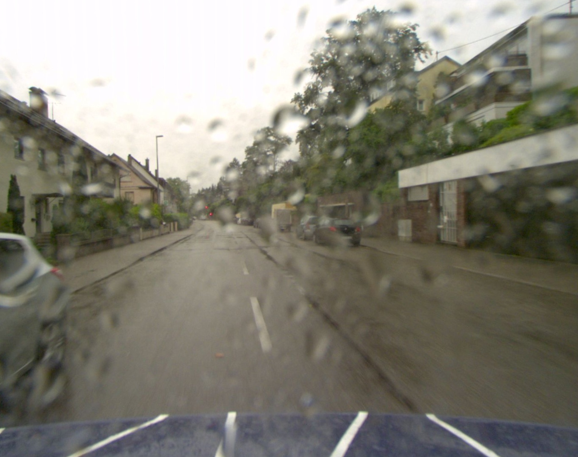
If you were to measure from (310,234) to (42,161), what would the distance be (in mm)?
16391

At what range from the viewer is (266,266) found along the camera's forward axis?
12133 mm

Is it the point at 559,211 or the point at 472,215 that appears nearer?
the point at 559,211

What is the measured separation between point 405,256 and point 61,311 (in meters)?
14.1

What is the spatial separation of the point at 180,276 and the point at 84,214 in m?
9.66

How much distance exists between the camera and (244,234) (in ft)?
105

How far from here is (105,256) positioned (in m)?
15.8

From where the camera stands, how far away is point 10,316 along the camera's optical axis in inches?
114

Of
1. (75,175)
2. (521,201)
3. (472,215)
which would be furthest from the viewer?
(75,175)

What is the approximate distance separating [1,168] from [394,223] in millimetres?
19897

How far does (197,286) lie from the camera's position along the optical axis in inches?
357

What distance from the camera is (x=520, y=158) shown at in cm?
1309

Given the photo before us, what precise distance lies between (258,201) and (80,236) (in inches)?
2439

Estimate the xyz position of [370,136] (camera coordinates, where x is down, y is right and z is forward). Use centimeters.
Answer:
(-929, 778, 4053)

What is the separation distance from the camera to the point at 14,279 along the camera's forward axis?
318 cm

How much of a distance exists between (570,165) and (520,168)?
1663 mm

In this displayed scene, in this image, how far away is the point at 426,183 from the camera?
18817mm

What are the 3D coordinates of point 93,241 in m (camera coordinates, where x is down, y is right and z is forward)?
(0.66, -9.91, 18.25)

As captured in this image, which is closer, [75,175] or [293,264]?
[293,264]

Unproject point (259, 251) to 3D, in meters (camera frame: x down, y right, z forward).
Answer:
(1.03, -1.48, 17.55)

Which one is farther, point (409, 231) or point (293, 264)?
point (409, 231)

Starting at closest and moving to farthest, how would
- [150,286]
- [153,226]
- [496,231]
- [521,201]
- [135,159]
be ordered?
[150,286]
[521,201]
[496,231]
[153,226]
[135,159]

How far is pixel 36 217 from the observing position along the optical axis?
19.0 m
